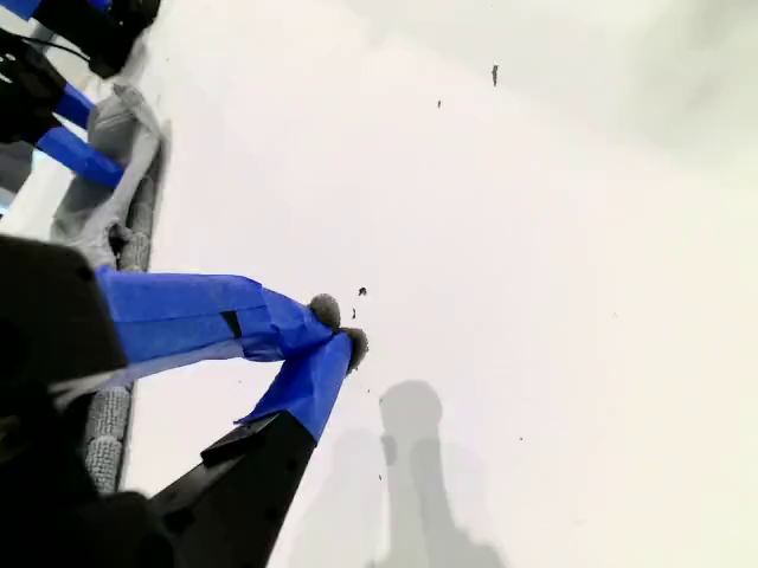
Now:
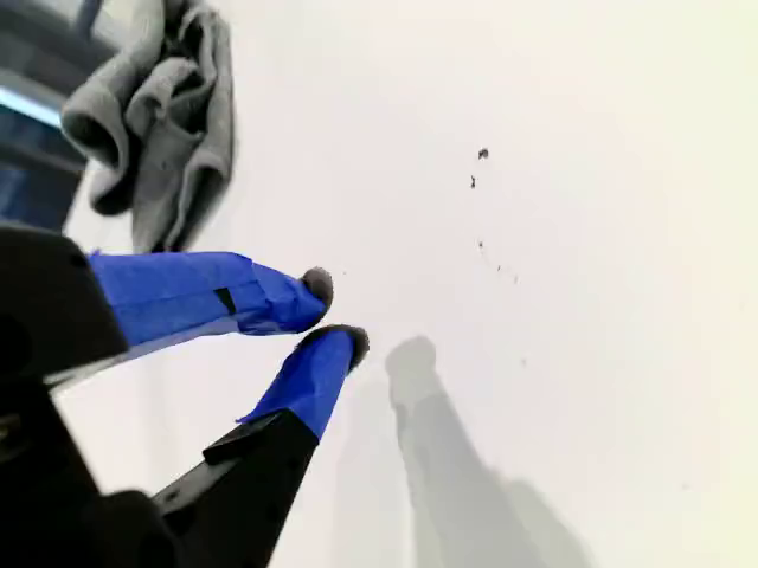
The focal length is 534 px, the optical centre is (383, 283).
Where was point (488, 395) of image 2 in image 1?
[351, 499]
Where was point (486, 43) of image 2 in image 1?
[374, 201]
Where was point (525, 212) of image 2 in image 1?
[392, 345]
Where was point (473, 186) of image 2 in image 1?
[355, 316]
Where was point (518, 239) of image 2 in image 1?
[385, 367]
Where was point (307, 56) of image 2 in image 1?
[228, 174]
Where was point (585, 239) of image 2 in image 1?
[432, 374]
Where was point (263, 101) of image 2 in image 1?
[182, 204]
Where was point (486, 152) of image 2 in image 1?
[367, 290]
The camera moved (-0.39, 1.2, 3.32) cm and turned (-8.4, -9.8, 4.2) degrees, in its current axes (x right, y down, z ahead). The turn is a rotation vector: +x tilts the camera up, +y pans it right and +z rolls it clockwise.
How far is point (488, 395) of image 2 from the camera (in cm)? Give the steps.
In image 1: (351, 499)
Lens distortion: small
Without the rotation = (351, 499) rotated by (8.4, 9.8, -4.2) degrees = (455, 412)
Shift in x = 455 - 488 = -33 px
Pixels from centre = 455 - 383 = 72 px
Depth = (focal length * move right - pixels from centre * move ahead) / shift = (534 * (-0.39) - 72 * 3.32) / (-33) = (-208.26 - 239.04) / (-33) = -447.3 / (-33) = 13.6 cm
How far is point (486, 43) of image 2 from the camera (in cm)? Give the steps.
In image 1: (374, 201)
Lens distortion: small
Without the rotation = (374, 201) rotated by (8.4, 9.8, -4.2) degrees = (458, 114)
Shift in y = 114 - 43 = 71 px
Pixels from centre = 114 - 283 = -169 px
Depth = (focal length * move down - pixels from centre * move ahead) / shift = (534 * 1.2 - (-169) * 3.32) / 71 = (640.8 - (-561.08)) / 71 = 1201.88 / 71 = 16.9 cm
